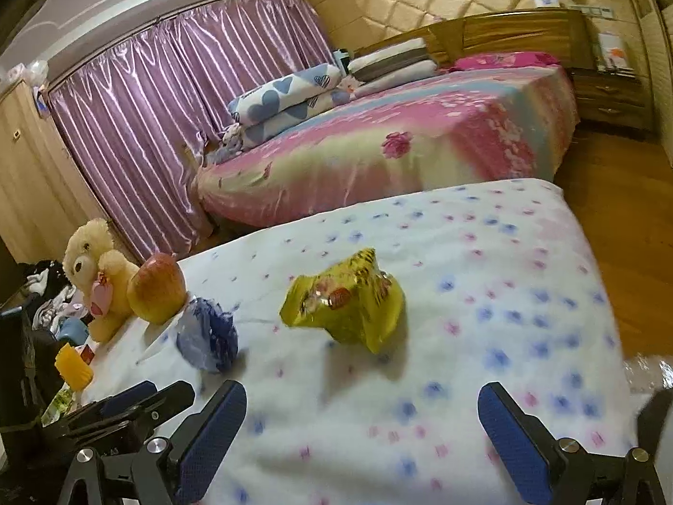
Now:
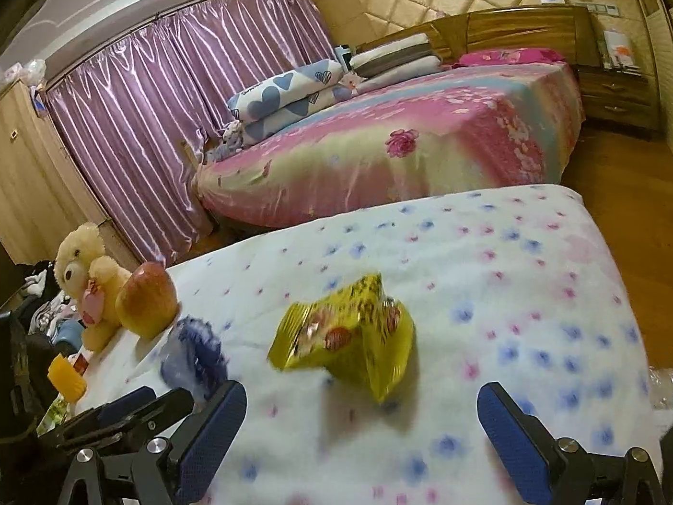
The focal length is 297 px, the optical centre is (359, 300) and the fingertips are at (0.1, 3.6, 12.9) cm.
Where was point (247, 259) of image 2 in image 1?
[253, 250]
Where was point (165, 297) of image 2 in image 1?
[176, 284]
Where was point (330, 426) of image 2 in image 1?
[331, 381]
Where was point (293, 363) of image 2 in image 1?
[300, 321]
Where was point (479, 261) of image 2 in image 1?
[461, 242]
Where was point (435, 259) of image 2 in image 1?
[424, 242]
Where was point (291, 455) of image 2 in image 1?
[296, 407]
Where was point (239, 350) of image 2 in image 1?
[248, 326]
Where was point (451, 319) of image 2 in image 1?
[436, 289]
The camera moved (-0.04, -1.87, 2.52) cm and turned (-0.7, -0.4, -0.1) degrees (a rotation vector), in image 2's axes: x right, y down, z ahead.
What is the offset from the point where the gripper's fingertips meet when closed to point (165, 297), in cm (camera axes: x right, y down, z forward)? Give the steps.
In image 1: (176, 284)
Lens distortion: too large to triangulate
Depth ≈ 27.4 cm
Right of the camera ≈ -21.2 cm
Down from the camera ≈ -0.3 cm
Offset = (right, down, depth) - fingertips = (-21.2, -0.3, 27.4) - (0.1, 3.6, 12.9) = (-21.3, -3.9, 14.5) cm
If I closed now, would that point be between the fingertips? no
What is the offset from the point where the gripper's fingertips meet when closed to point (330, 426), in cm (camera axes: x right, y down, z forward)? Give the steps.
In image 1: (331, 381)
Lens distortion: too large to triangulate
Depth ≈ 13.1 cm
Right of the camera ≈ -1.3 cm
Down from the camera ≈ 6.0 cm
Offset = (right, down, depth) - fingertips = (-1.3, 6.0, 13.1) - (0.1, 3.6, 12.9) = (-1.4, 2.4, 0.2) cm
If I closed now, would that point be between the fingertips? no
